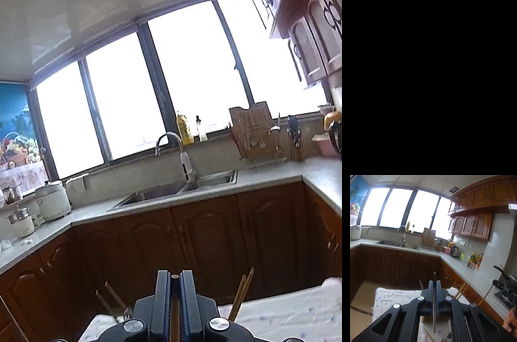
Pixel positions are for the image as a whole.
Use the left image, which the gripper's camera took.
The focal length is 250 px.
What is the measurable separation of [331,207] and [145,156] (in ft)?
4.736

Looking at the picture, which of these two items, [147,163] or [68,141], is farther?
[68,141]

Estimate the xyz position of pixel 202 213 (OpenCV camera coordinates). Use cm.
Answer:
(16.2, 22.3, 126.8)

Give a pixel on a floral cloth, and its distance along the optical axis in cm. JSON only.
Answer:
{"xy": [326, 331], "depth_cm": 30.6}

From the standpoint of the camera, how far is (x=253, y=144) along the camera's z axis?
4.894ft

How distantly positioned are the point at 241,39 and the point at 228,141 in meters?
0.885

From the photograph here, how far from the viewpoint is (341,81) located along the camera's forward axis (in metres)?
1.213

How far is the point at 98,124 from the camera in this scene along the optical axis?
2.151m

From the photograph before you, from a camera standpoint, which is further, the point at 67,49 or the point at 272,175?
the point at 67,49

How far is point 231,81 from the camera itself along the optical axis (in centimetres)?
181.4

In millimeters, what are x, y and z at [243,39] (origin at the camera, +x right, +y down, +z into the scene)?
(567, -1084, 1726)

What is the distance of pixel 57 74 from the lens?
2187 mm

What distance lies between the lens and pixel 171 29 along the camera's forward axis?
1.857 meters

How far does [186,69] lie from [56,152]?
1492 millimetres

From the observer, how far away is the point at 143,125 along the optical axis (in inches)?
81.22

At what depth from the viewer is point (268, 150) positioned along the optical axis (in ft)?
4.814

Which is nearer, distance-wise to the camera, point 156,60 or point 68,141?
point 156,60

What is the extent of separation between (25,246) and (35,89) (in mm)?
1791
